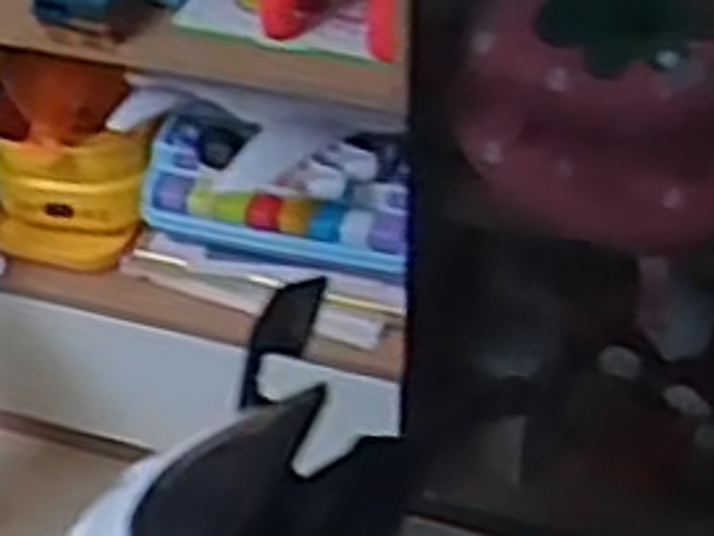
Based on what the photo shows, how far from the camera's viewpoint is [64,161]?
172.8 cm

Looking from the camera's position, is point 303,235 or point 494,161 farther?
point 303,235

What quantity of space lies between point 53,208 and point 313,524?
0.731 metres

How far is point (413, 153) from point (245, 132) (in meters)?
0.174

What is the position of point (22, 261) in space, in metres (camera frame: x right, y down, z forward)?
(-0.382, -0.008, 1.807)

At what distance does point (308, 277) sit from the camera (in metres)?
1.639

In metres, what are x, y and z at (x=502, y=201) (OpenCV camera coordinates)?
(0.133, -0.061, 1.489)

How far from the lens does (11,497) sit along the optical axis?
198.1 cm

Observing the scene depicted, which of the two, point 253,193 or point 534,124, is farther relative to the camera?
point 253,193

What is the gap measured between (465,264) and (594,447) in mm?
243

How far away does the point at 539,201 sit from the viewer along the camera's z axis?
1.467 m

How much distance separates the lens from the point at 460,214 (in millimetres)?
1516

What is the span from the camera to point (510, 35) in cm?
133.9

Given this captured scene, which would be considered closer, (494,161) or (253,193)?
(494,161)

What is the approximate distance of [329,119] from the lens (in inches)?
63.78

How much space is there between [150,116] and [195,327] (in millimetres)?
249

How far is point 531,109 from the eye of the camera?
1.444 metres

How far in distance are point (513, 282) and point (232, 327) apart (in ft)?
0.998

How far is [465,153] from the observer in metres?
1.501

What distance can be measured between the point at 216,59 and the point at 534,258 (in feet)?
1.409

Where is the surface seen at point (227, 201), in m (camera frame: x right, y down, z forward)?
(-0.134, -0.069, 1.647)
